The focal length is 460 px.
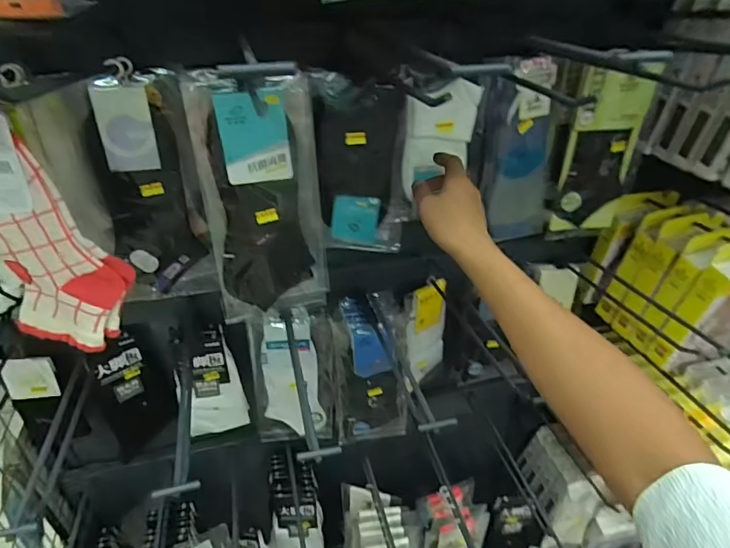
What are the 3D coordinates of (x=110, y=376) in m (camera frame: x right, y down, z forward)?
(-0.371, 0.149, 0.674)

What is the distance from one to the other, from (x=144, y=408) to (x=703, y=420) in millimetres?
905

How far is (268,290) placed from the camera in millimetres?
536

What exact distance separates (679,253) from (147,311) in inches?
31.35

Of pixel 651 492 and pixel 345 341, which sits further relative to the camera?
pixel 345 341

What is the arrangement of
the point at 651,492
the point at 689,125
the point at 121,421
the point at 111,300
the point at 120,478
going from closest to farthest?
1. the point at 651,492
2. the point at 111,300
3. the point at 689,125
4. the point at 121,421
5. the point at 120,478

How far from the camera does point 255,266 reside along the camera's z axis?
1.702 feet

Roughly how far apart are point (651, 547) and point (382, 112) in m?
0.449

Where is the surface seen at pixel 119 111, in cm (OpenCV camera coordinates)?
(-24.4, -16.1, 45.8)

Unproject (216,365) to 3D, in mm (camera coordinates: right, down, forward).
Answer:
(-219, 135, 680)

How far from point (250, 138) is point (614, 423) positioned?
1.289 feet

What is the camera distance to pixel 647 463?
301mm

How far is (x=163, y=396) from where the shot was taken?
0.750 meters

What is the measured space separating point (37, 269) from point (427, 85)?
18.21 inches

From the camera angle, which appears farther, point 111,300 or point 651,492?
point 111,300

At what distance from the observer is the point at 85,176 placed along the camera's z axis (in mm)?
483

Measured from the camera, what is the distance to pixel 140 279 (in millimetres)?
560

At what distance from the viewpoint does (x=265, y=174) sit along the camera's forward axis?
0.472m

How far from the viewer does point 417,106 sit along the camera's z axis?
23.03 inches

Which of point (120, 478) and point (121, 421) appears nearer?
point (121, 421)

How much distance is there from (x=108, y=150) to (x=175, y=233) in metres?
0.114

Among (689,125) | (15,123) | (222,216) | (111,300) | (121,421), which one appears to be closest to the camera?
(15,123)

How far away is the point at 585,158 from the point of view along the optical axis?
0.641 meters
